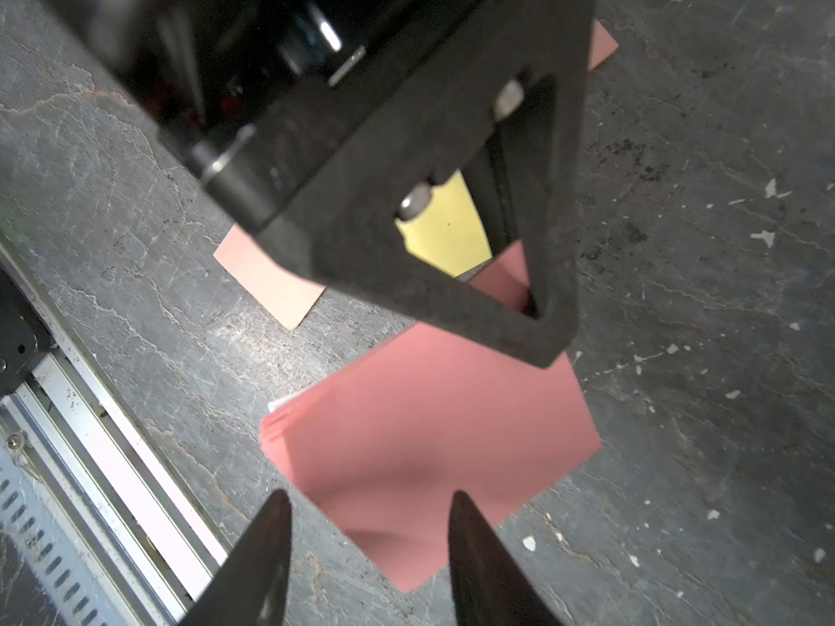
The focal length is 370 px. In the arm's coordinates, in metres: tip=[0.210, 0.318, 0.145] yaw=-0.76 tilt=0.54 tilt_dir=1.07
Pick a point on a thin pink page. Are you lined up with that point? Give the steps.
Thin pink page: at (435, 417)
Spot straight below the gripper: (376, 506)
Gap right in the picture ≈ 0.015 m
Gap up in the picture ≈ 0.021 m
Picture right, in the arm's axes = (cos(yaw), sin(yaw)) = (cos(-0.76), sin(-0.76)) = (0.725, -0.689)
Picture up, in the arm's axes = (-sin(yaw), cos(yaw)) = (0.689, 0.725)
Move = gap right × picture right + gap up × picture up = 0.015 × (0.725, -0.689) + 0.021 × (0.689, 0.725) = (0.025, 0.005) m
New position = tip + move = (0.210, 0.318) + (0.025, 0.005) = (0.235, 0.323) m
Length of the move = √(0.025² + 0.005²) = 0.025 m
Lined up (within 0.02 m)? 0.025 ≥ 0.02, so no
